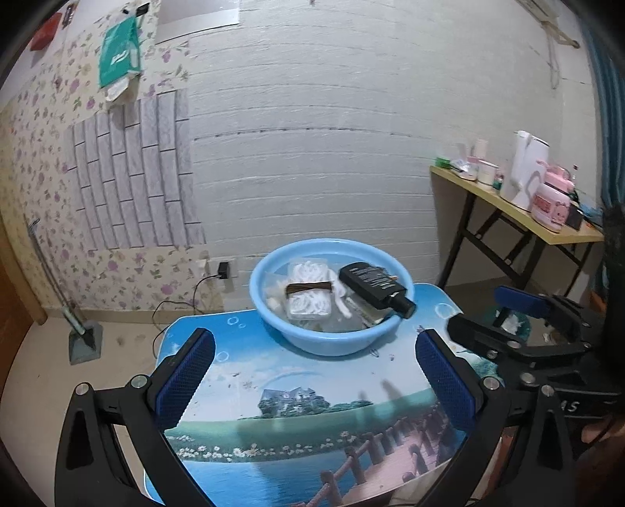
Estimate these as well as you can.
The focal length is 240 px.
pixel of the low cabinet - not in the image
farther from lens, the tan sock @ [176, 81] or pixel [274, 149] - no tan sock in view
